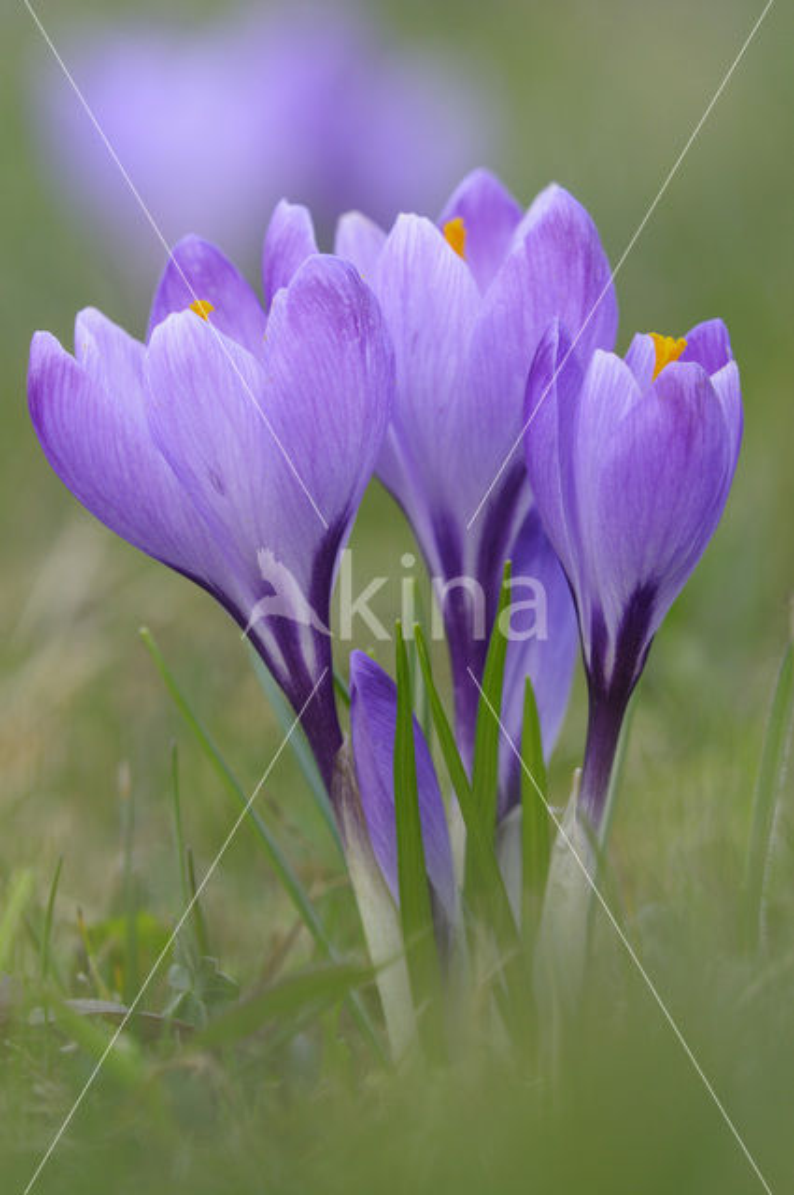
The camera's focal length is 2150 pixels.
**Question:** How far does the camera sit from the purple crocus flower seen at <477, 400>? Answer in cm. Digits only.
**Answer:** 24.4

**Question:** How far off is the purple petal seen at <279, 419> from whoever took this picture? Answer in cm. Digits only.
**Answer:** 23.1

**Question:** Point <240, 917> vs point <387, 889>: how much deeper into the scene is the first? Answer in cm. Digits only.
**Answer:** 6.6

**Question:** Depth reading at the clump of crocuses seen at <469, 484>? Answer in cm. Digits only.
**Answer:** 25.1

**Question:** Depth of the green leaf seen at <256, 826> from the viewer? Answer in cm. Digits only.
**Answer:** 25.1

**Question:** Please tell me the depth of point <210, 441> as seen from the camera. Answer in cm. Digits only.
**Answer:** 23.0

